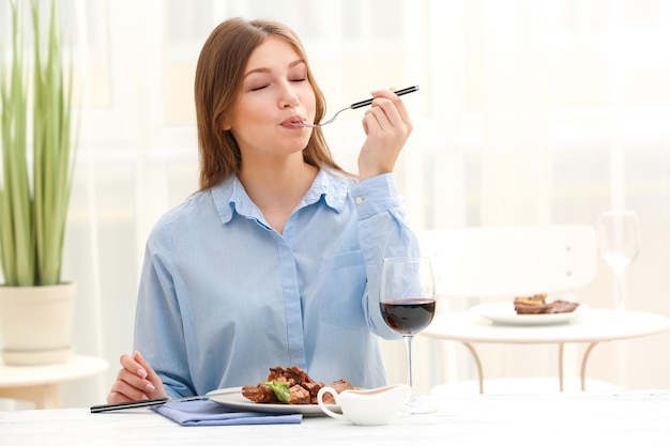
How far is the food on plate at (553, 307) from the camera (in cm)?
396.5
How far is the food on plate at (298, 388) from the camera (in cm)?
262.0
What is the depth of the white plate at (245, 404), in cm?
259.0
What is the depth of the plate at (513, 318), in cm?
393.9
